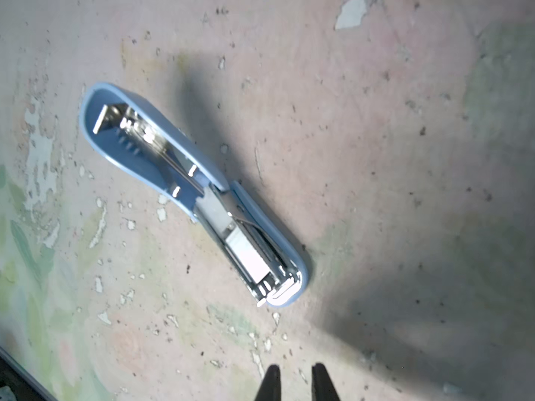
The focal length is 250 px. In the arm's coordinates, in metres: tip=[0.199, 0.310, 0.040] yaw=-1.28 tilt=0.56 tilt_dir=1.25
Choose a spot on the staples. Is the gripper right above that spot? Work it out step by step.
Staples: at (250, 257)
Spot straight below the gripper: (316, 340)
Gap right in the image ≈ -0.026 m
Gap up in the image ≈ 0.038 m
Image right, in the arm's axes = (cos(yaw), sin(yaw)) = (cos(-1.28), sin(-1.28)) = (0.287, -0.958)
Image up, in the arm's axes = (-sin(yaw), cos(yaw)) = (0.958, 0.287)
Move = gap right * image right + gap up * image up = -0.026 * (0.287, -0.958) + 0.038 * (0.958, 0.287) = (0.029, 0.036) m
Target = tip + move = (0.199, 0.310) + (0.029, 0.036) = (0.228, 0.346) m
Distance to move = sqrt(0.029^2 + 0.036^2) = 0.046 m
Lined up (within 0.02 m)? 0.046 >= 0.02, so no
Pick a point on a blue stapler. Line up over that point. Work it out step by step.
Blue stapler: at (192, 193)
Spot straight below the gripper: (316, 340)
Gap right in the image ≈ -0.054 m
Gap up in the image ≈ 0.064 m
Image right, in the arm's axes = (cos(yaw), sin(yaw)) = (cos(-1.28), sin(-1.28)) = (0.287, -0.958)
Image up, in the arm's axes = (-sin(yaw), cos(yaw)) = (0.958, 0.287)
Move = gap right * image right + gap up * image up = -0.054 * (0.287, -0.958) + 0.064 * (0.958, 0.287) = (0.046, 0.070) m
Target = tip + move = (0.199, 0.310) + (0.046, 0.070) = (0.245, 0.380) m
Distance to move = sqrt(0.046^2 + 0.070^2) = 0.084 m
Lined up before the move (within 0.02 m)? 0.084 >= 0.02, so no
